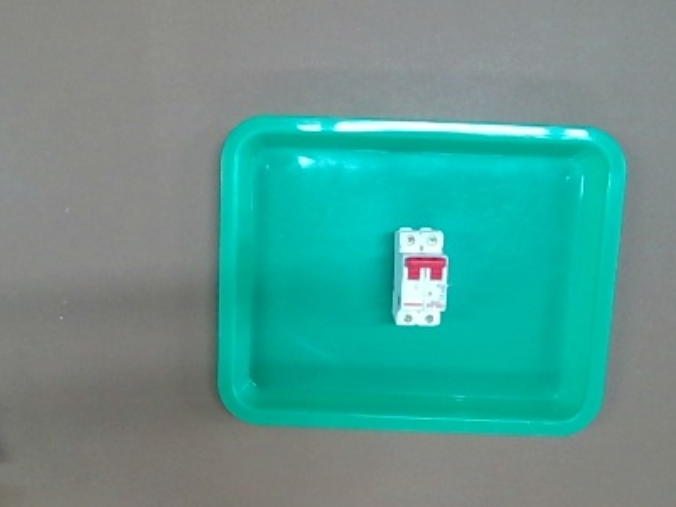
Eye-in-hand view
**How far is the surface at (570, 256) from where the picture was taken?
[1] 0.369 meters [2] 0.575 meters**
2

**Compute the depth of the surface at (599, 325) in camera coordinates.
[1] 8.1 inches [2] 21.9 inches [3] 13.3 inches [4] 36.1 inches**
2

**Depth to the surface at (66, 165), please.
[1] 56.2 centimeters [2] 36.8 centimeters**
1

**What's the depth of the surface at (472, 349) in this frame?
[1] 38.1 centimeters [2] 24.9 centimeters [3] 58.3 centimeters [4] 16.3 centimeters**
3

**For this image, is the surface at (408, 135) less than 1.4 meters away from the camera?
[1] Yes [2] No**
1

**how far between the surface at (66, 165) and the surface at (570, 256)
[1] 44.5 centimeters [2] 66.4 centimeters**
1

